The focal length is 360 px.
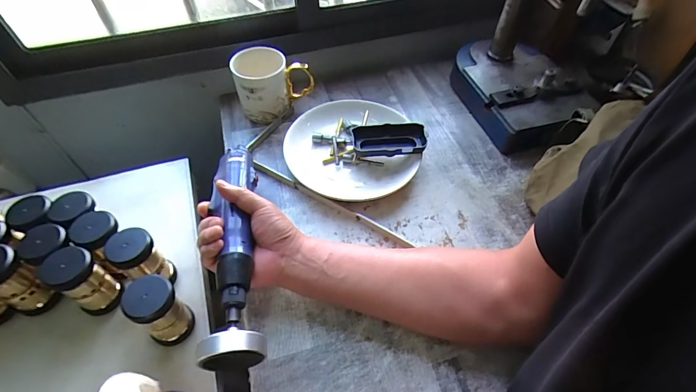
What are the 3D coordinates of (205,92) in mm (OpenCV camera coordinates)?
(-254, -184, 644)

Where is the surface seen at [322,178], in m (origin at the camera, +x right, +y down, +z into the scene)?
(-0.039, -0.026, 0.542)

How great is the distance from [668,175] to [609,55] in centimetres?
59.9

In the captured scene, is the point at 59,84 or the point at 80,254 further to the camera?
the point at 59,84

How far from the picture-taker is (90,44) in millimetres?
530

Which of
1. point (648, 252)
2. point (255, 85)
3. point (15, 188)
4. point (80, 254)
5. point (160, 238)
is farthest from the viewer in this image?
point (15, 188)

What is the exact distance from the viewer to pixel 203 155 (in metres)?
0.74

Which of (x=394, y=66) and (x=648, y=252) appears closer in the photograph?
(x=648, y=252)

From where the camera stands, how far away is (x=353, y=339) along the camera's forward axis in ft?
1.33

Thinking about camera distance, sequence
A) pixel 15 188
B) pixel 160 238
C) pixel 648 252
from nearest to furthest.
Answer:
pixel 648 252 → pixel 160 238 → pixel 15 188

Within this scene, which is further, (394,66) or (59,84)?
(394,66)

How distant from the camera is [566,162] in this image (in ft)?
1.47

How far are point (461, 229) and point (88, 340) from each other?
18.48 inches

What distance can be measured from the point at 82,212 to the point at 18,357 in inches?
6.71

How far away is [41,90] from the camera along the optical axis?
54.6cm

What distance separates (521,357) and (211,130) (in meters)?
0.64

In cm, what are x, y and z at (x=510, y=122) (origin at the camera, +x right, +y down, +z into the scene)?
(24.9, -11.2, 55.5)

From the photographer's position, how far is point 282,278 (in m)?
0.40

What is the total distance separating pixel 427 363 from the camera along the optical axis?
15.41 inches

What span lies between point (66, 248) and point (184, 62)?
336mm

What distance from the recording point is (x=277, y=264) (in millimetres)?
395

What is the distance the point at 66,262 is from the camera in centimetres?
36.8

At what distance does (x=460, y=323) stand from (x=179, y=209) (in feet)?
1.33
